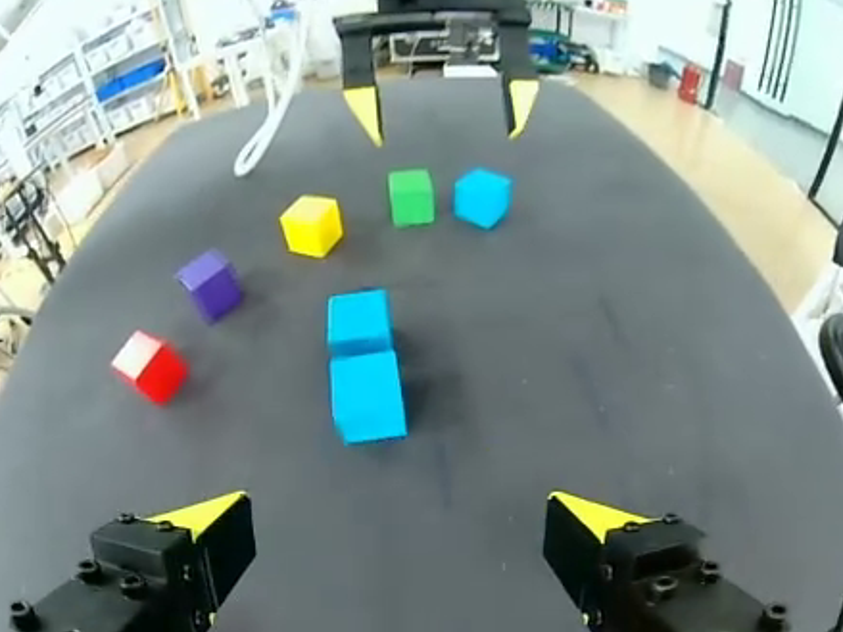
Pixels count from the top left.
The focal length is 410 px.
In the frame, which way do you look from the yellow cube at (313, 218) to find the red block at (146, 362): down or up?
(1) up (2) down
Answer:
(2)
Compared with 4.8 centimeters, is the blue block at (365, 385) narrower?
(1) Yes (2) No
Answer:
(1)
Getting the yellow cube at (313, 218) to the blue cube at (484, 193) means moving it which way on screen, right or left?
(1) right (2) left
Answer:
(1)
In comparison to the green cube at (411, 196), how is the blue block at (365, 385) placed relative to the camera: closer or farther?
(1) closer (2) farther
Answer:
(1)
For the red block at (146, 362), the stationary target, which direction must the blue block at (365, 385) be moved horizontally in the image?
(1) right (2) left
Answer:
(2)
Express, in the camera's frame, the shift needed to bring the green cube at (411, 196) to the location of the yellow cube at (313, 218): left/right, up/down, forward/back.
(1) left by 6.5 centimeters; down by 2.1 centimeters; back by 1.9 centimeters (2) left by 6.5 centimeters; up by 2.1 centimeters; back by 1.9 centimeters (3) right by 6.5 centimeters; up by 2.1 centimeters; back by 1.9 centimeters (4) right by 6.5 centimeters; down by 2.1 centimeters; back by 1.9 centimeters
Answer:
(1)
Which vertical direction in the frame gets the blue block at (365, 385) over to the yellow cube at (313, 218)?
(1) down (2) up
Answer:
(2)
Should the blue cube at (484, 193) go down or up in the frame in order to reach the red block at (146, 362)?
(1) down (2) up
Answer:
(1)
